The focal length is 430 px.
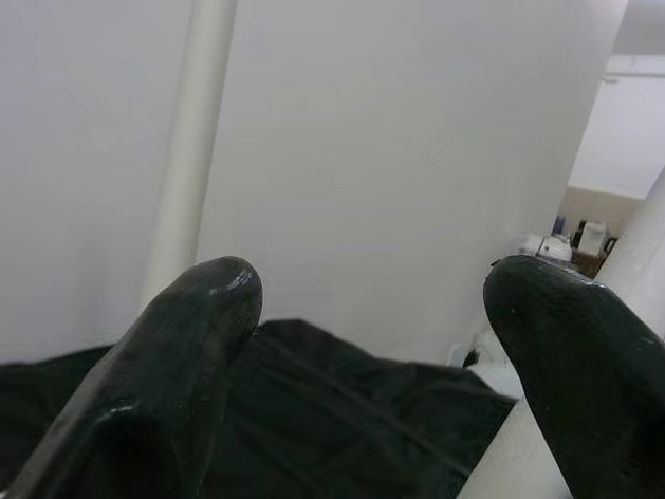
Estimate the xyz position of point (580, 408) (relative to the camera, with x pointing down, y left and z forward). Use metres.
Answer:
(0.025, -0.039, 0.067)

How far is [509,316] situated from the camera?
89mm

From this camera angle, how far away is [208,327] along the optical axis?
0.230 feet

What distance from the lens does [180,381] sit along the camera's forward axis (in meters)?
0.060

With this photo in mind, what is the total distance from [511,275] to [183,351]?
0.066m

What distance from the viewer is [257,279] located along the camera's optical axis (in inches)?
3.82

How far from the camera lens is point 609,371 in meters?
0.063

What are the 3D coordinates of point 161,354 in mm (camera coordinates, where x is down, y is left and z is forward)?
(15, 24, 61)

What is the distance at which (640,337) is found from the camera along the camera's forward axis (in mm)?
64

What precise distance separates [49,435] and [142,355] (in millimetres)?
15

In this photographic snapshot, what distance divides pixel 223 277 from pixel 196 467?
0.034 m

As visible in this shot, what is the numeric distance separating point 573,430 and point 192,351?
6.2 cm

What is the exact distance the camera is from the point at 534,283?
0.082 metres

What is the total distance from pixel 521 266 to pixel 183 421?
0.233 feet

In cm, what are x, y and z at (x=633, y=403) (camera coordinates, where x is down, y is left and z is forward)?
(2.2, -4.2, 5.9)

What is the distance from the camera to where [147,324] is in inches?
2.63

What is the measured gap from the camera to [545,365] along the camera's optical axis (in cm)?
7.6
